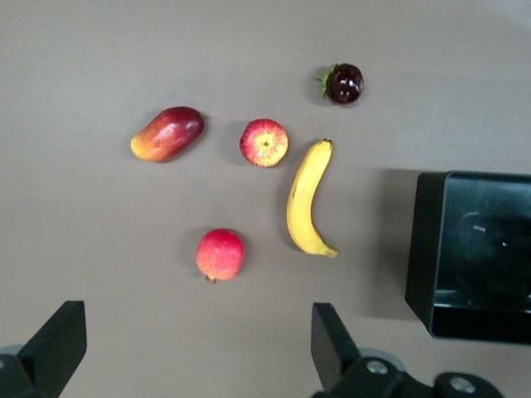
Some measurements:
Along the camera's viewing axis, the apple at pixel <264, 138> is 22.4 inches out.
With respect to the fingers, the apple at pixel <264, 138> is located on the right.
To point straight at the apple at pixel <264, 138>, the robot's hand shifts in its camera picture up.
